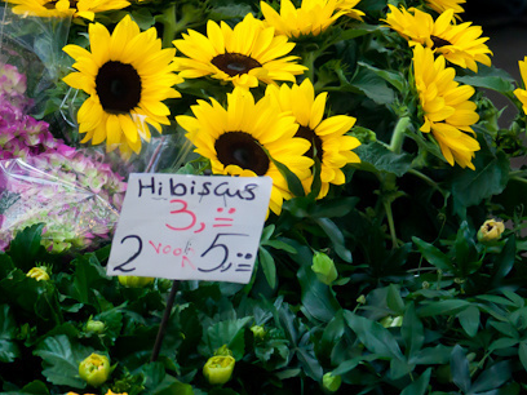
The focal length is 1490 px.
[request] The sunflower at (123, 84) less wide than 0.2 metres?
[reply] yep
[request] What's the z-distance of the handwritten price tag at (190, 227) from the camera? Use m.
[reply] 1.20 metres
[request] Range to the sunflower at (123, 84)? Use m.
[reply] 1.49 metres
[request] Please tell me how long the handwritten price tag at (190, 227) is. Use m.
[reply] 0.12 metres
